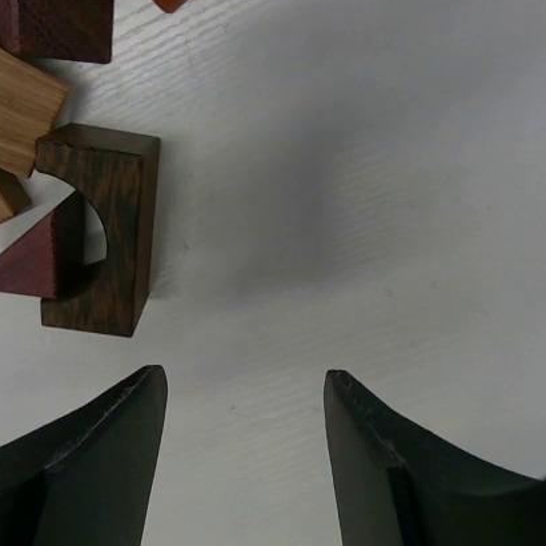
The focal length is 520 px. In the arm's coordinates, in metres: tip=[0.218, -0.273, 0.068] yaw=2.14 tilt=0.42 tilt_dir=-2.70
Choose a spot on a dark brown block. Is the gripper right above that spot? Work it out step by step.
Dark brown block: at (65, 25)
Going straight down, the gripper lands at: (241, 304)
Offset right in the image ≈ -0.047 m
Offset up in the image ≈ 0.091 m
Image right, in the arm's axes = (cos(yaw), sin(yaw)) = (cos(2.14), sin(2.14)) = (-0.539, 0.842)
Image up, in the arm's axes = (-sin(yaw), cos(yaw)) = (-0.842, -0.539)
Move = offset right × image right + offset up × image up = -0.047 × (-0.539, 0.842) + 0.091 × (-0.842, -0.539) = (-0.051, -0.089) m
Target = tip + move = (0.218, -0.273) + (-0.051, -0.089) = (0.167, -0.362) m
Distance to move = √((-0.051)² + (-0.089)²) = 0.103 m
Lined up (within 0.02 m)? 0.103 ≥ 0.02, so no
